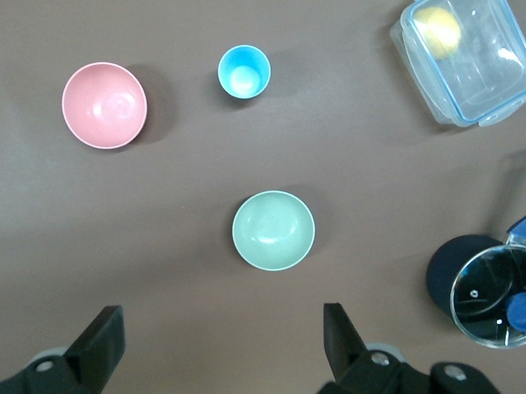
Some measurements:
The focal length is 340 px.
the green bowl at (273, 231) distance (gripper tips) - 44.2 centimeters
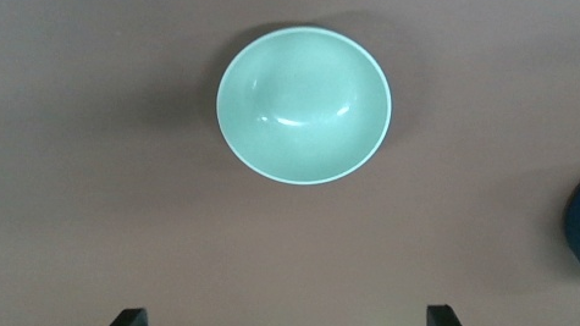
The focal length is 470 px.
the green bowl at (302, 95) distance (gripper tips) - 26.2 centimeters
